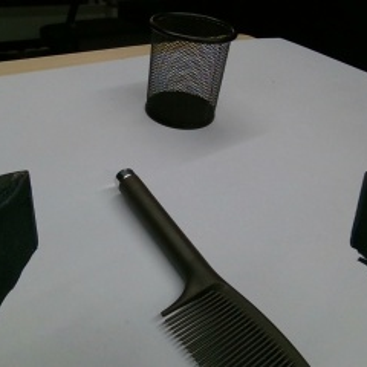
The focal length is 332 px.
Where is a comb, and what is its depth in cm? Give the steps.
Location: (193, 276)
Opposite edges: (163, 316), (213, 270)
Size in the image = √((213 - 163)² + (316 - 270)²) = 68 px
True size ≈ 4.1 cm
Depth = focal length · true size / size in the image = 332 · 4.1 / 68 = 20.0 cm
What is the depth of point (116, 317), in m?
0.190
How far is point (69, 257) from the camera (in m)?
0.216
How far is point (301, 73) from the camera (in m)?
0.555
